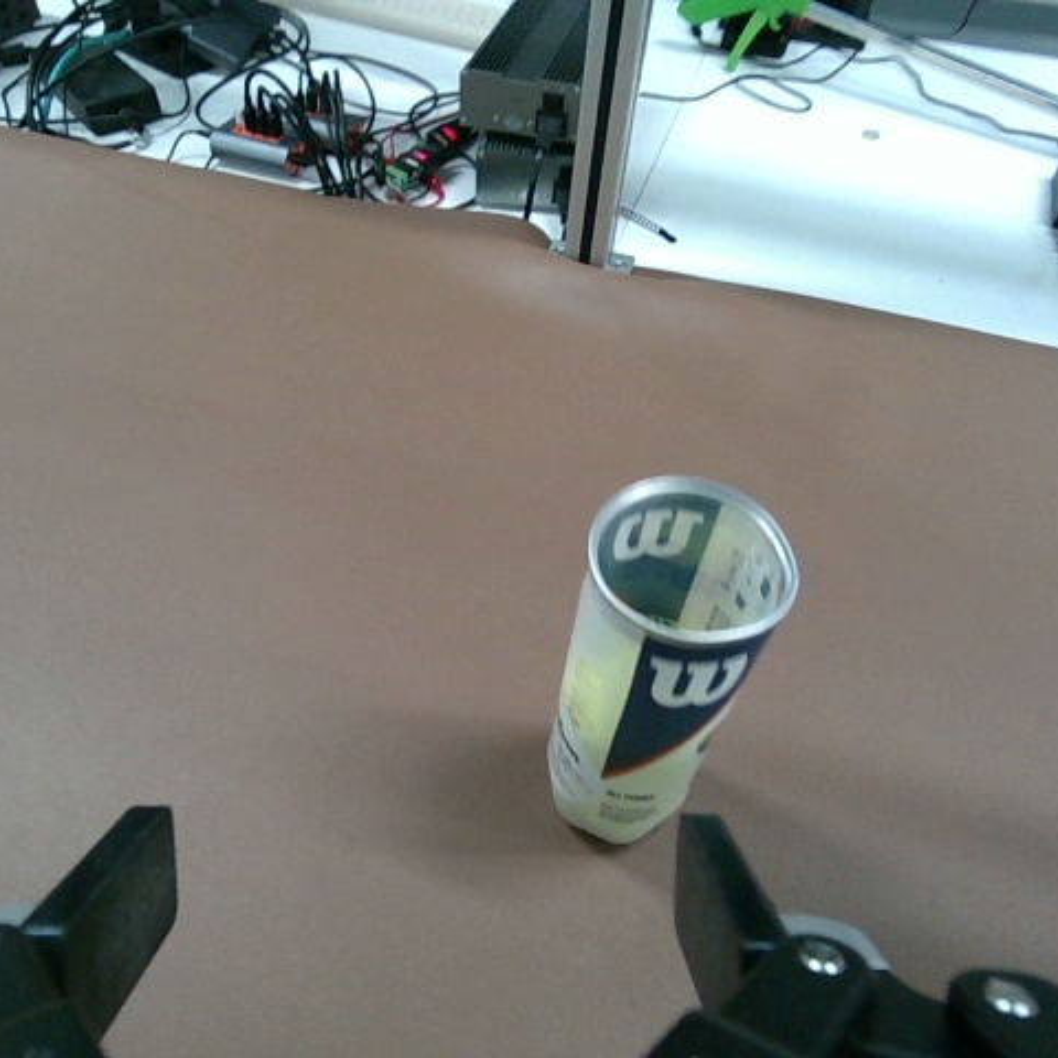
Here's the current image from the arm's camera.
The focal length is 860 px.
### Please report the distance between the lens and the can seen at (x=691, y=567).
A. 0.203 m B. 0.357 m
B

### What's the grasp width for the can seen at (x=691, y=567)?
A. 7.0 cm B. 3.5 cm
A

